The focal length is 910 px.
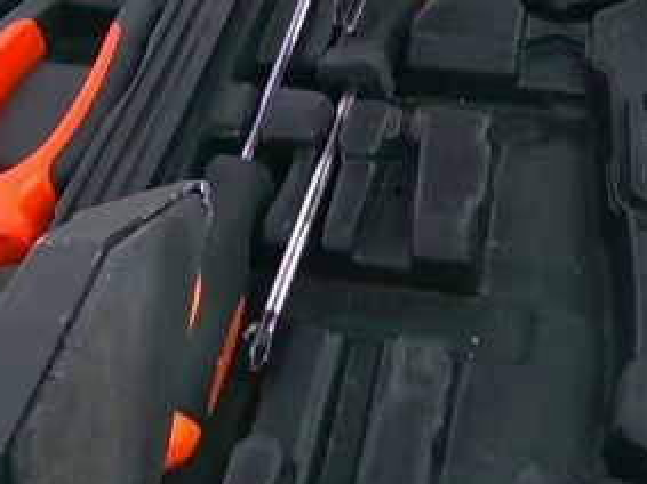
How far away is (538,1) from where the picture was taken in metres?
0.29

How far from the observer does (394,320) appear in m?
0.23

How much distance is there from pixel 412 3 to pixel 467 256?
0.10 meters

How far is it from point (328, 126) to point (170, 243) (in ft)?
0.55

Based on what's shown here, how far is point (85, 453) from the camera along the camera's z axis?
74 mm

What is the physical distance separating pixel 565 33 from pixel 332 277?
0.11 metres

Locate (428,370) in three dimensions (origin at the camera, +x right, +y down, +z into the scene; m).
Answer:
(0.024, 0.029, 0.206)

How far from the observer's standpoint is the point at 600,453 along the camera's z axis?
19.7cm

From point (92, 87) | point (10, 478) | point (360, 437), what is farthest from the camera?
point (92, 87)

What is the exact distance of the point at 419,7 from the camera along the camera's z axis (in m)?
0.28

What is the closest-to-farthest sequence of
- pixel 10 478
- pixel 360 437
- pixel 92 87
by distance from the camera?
pixel 10 478 → pixel 360 437 → pixel 92 87

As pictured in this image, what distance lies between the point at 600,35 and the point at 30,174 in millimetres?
168

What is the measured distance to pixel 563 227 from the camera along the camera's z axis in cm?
24.1

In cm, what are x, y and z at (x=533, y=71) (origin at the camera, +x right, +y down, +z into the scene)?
(6.5, -5.3, 27.1)

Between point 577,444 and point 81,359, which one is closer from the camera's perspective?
point 81,359

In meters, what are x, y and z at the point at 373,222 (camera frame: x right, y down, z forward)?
(0.014, -0.005, 0.239)

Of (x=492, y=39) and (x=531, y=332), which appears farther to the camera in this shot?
(x=492, y=39)

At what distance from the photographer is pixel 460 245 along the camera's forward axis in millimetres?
227

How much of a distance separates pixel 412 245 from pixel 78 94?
11.5 cm

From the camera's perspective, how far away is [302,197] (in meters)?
0.24

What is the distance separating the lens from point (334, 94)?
27.0 centimetres

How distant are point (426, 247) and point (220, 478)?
7.3 cm

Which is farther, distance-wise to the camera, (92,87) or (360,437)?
(92,87)
